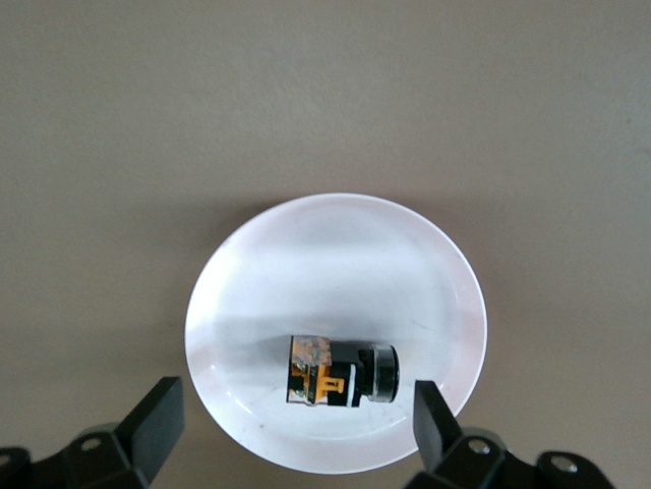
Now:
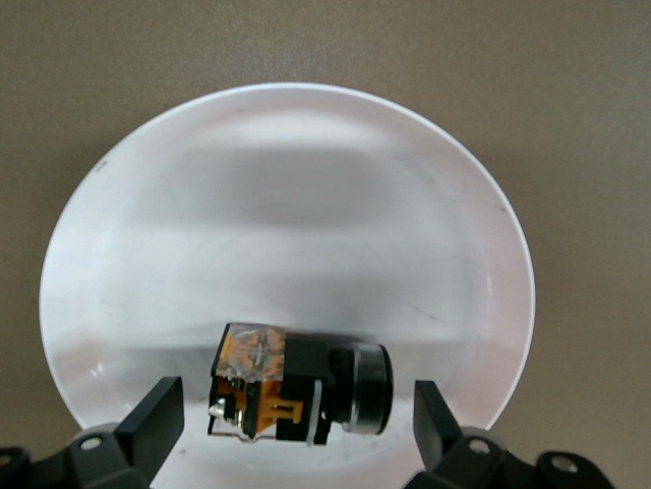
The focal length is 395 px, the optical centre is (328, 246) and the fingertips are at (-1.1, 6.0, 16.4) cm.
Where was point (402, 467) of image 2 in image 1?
[403, 438]
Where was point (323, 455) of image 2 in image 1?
[357, 415]
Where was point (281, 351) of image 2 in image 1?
[328, 350]
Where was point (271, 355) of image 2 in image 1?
[322, 352]
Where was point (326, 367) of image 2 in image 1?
[356, 358]
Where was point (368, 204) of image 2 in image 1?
[377, 255]
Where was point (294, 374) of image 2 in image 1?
[338, 361]
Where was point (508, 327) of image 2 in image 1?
[470, 333]
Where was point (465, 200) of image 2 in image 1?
[437, 251]
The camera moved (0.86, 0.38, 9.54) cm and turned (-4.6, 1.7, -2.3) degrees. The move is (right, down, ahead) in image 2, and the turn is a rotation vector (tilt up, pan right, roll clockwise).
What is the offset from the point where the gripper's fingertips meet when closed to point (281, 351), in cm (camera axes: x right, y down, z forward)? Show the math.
Same point in image 1: (328, 350)
Lens distortion: small
Corrected for the turn = (328, 350) rotated by (4.6, -1.7, 2.3) degrees = (313, 316)
Shift in y = 316 − 351 = -35 px
Pixels from centre = 316 − 246 = 70 px
Depth = (focal length × move down − pixels from centre × move ahead) / shift = (395 × 0.38 − 70 × 9.54) / (-35) = (150.1 − 667.8) / (-35) = -517.7 / (-35) = 14.8 cm
Right of the camera = (x − centre x) × depth / focal length = (281 − 328) × 14.8 / 395 = -1.8 cm
Down from the camera = (y − centre y) × depth / focal length = (351 − 246) × 14.8 / 395 = 3.9 cm
From the fingertips = (right, down, depth) − fingertips = (-1.8, 3.9, 14.8) − (-1.1, 6.0, 16.4) = (-0.7, -2.1, -1.6) cm
Between the fingers? no
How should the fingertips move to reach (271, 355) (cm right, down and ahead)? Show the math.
Same point in image 1: (322, 352)
Lens distortion: small
Corrected for the turn = (322, 352) rotated by (4.6, -1.7, 2.3) degrees = (307, 318)
Shift in y = 318 − 355 = -37 px
Pixels from centre = 318 − 246 = 72 px
Depth = (focal length × move down − pixels from centre × move ahead) / shift = (395 × 0.38 − 72 × 9.54) / (-37) = (150.1 − 686.88) / (-37) = -536.78 / (-37) = 14.5 cm
Right of the camera = (x − centre x) × depth / focal length = (271 − 328) × 14.5 / 395 = -2.1 cm
Down from the camera = (y − centre y) × depth / focal length = (355 − 246) × 14.5 / 395 = 4.0 cm
From the fingertips = (right, down, depth) − fingertips = (-2.1, 4.0, 14.5) − (-1.1, 6.0, 16.4) = (-1.0, -2.0, -1.9) cm
Between the fingers? no
